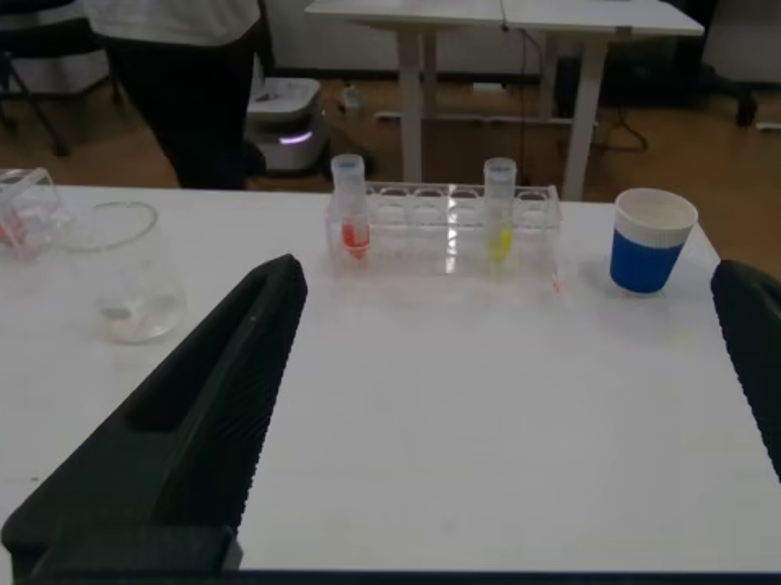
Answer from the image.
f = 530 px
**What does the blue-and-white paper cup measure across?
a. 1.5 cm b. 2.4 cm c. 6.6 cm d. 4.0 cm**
c. 6.6 cm

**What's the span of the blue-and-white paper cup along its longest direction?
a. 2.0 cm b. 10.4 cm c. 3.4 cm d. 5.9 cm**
b. 10.4 cm

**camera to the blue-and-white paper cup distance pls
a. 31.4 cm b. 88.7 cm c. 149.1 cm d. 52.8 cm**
d. 52.8 cm

